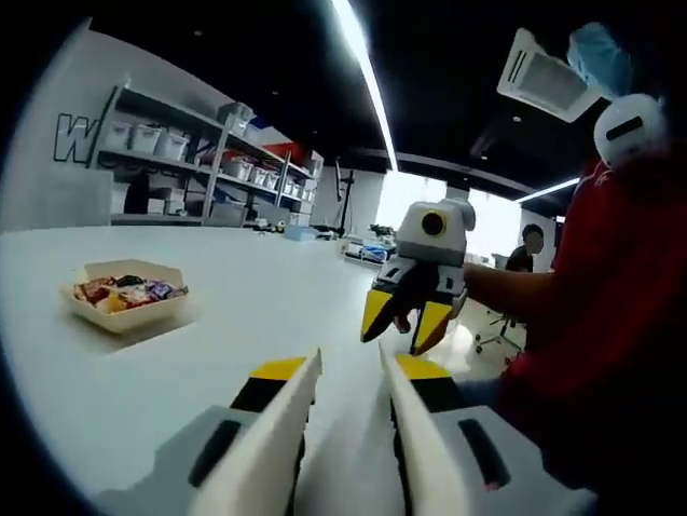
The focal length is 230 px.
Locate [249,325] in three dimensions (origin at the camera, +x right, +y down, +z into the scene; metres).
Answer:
(-0.124, 0.089, 0.273)

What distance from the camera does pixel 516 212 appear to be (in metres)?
4.811

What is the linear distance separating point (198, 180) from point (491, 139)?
15.049 feet

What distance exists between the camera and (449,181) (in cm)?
534.2

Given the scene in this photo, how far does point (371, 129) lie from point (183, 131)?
3.287 metres

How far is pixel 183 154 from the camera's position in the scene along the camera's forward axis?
2211 millimetres

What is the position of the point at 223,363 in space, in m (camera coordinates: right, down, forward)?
(-0.118, 0.103, 0.184)

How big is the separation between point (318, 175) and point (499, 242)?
4883mm

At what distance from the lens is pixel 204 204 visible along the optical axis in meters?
2.162

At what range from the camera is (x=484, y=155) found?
3.535 m

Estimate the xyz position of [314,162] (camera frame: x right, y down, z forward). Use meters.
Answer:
(-0.646, -2.098, 4.685)

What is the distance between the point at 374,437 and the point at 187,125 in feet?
10.005

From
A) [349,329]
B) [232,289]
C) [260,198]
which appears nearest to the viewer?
[349,329]

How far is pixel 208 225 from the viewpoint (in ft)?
7.240

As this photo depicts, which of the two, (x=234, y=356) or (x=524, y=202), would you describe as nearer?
(x=234, y=356)

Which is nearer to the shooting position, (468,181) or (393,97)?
(393,97)

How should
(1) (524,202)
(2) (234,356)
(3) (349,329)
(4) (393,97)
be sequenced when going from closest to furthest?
1. (2) (234,356)
2. (3) (349,329)
3. (4) (393,97)
4. (1) (524,202)

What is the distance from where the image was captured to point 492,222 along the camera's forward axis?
4987 mm

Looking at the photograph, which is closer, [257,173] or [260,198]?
[257,173]

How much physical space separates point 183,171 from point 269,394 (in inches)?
114.49

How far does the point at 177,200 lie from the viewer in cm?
204.2

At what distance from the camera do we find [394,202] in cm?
567.7

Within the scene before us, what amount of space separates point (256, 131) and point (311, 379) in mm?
3335
